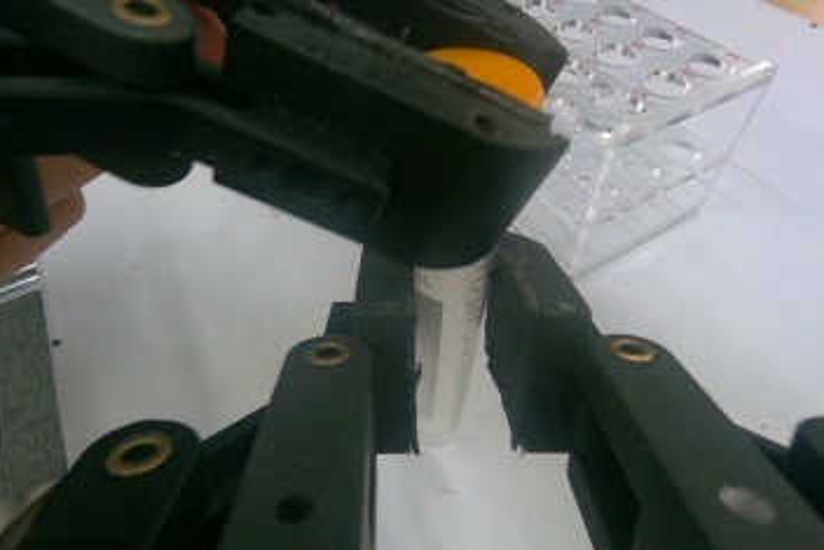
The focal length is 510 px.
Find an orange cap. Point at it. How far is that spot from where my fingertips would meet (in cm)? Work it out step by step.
Where the fingertips would meet: at (454, 310), depth ≈ 11.2 cm
Orange cap: at (492, 66), depth ≈ 7.9 cm
Ahead = object depth - fingertip depth = 7.9 - 11.2 = -3.3 cm
Right of the fingertips ≈ 0.3 cm
Down from the fingertips ≈ -4.0 cm
Straight-line distance = √(ahead² + right² + down²) = √((-3.3)² + 0.3² + (-4.0)²) = 5.2 cm
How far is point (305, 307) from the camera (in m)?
0.210
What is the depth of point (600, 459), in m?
0.072
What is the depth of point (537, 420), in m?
0.080
